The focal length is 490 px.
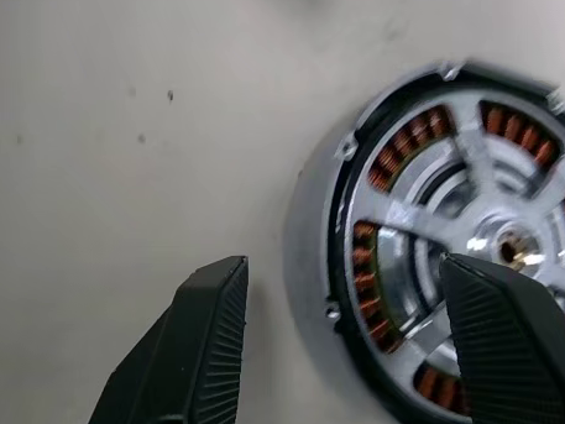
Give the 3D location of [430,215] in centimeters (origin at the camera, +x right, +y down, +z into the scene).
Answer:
(3.5, 0.1, 11.5)

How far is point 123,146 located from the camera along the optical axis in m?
0.116

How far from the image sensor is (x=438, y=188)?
117 mm

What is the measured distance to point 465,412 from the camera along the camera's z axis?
11.0 cm

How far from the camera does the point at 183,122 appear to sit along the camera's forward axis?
121mm

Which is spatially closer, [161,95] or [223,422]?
[223,422]

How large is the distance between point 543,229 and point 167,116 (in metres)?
0.096

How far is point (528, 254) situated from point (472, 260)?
0.034 metres

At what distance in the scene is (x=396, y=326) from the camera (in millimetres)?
110

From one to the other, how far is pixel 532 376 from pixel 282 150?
0.261 ft

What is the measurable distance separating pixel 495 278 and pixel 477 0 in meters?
0.111

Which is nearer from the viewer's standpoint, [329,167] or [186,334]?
[186,334]

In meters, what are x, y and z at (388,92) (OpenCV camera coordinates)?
(0.026, -0.029, 0.118)

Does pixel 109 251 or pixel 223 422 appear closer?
pixel 223 422

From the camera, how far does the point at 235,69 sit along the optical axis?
0.127 metres

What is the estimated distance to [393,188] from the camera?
0.115m

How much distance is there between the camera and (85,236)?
11.2 centimetres

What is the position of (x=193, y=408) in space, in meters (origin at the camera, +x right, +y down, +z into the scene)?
(-0.011, 0.024, 0.060)

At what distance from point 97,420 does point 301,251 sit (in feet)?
0.229

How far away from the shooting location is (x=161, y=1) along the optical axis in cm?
12.3

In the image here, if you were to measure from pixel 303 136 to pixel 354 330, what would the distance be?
0.052 meters
